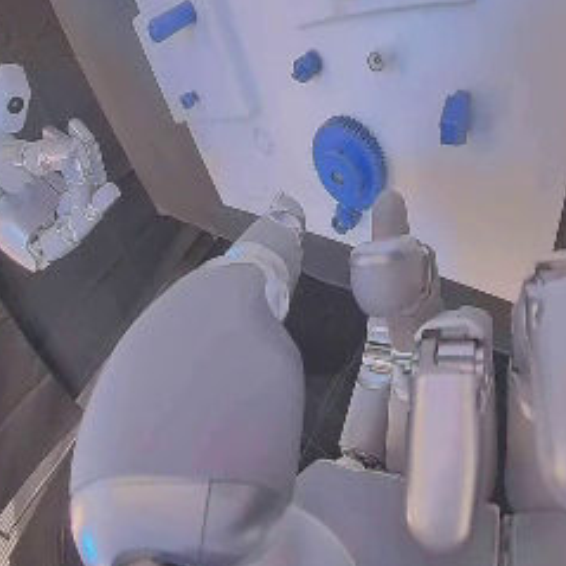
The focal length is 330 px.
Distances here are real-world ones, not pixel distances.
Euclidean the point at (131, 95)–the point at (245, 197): 26.1 centimeters
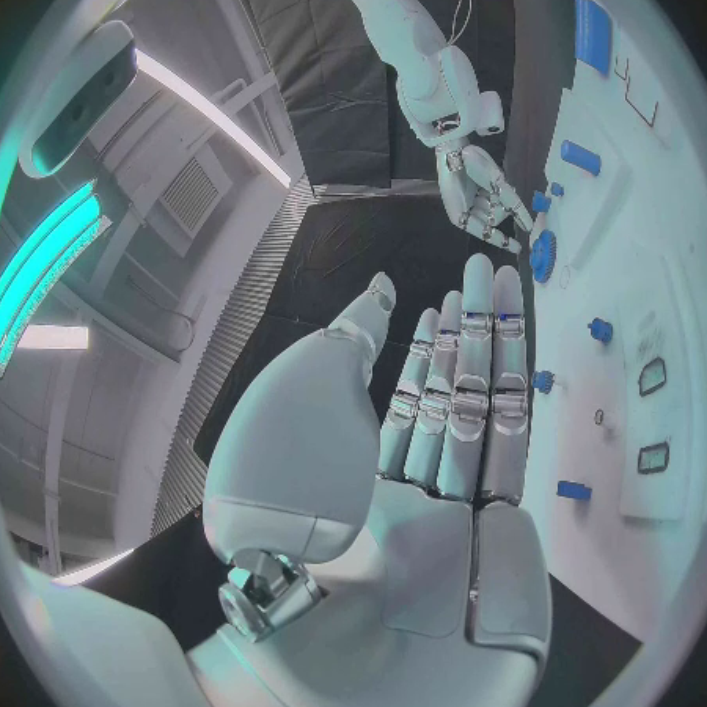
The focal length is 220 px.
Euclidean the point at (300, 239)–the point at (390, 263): 66.7 centimeters
